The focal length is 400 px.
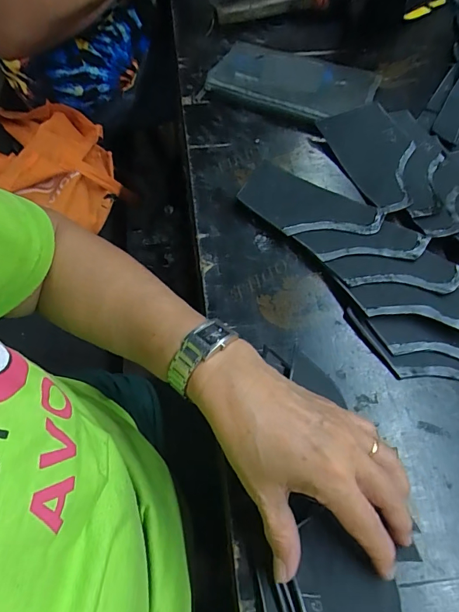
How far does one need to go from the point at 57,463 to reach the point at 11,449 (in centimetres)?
2.8

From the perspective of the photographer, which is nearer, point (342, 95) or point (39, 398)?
point (39, 398)

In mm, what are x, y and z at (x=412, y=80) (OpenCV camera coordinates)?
(236, -290, 518)

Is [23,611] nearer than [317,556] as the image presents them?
Yes

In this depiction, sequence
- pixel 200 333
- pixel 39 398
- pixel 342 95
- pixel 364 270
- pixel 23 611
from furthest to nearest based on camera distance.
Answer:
pixel 342 95 > pixel 364 270 > pixel 200 333 > pixel 39 398 > pixel 23 611

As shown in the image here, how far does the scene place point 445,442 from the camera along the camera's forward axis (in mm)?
317

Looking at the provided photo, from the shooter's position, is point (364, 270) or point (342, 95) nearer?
point (364, 270)

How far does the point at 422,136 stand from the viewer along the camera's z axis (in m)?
0.451

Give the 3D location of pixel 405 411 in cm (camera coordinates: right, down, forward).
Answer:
(14.3, 8.6, 32.7)

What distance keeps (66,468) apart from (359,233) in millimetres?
325

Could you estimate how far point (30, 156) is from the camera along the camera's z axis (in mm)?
677

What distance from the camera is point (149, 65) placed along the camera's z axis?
687 millimetres

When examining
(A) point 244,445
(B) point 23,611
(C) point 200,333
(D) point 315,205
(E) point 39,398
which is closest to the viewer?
(B) point 23,611

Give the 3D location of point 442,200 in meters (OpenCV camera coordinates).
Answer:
(0.221, -0.109, 0.417)

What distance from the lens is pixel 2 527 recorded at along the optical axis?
17.3 centimetres

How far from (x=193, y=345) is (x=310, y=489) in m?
0.111

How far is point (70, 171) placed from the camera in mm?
642

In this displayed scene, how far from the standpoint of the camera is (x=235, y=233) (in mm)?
413

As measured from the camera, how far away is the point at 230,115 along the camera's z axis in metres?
0.502

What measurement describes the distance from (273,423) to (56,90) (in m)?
0.751

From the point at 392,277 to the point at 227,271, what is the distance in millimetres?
154

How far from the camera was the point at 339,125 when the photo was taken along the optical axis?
0.465 m

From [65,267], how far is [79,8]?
0.418 m
